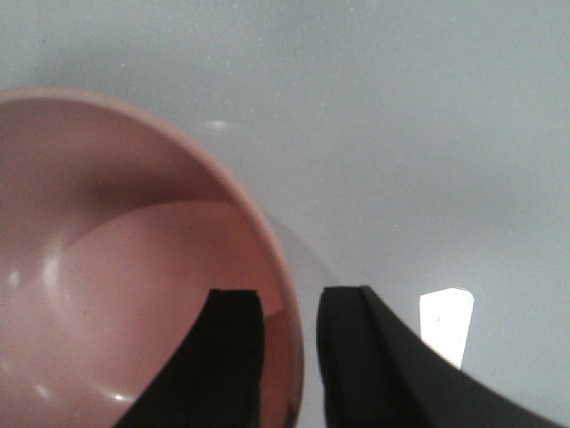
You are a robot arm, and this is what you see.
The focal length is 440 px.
- How much distance separates the camera from pixel (510, 161)? Give it in cm.
- 15.2 cm.
- Along the viewing direction, how far away is pixel (191, 126)? Give it in cm.
- 16.7 cm.
- the depth at pixel (566, 140)? Give it in cm.
- 14.8 cm.
- For this image, determine the depth of pixel (285, 193). Give it in cm.
- 16.5 cm.
- Find out if pixel (402, 241) is farther than 7 cm from the camera
Reply YES or NO.
- YES.
- What is the depth value of pixel (187, 193)? Give it in cm.
- 15.7 cm.
- Estimate the camera's range to pixel (518, 271). Give it in cm.
- 15.6 cm.
- Now find how far pixel (518, 271) is from pixel (187, 193). Give it in cm.
- 12.0 cm.
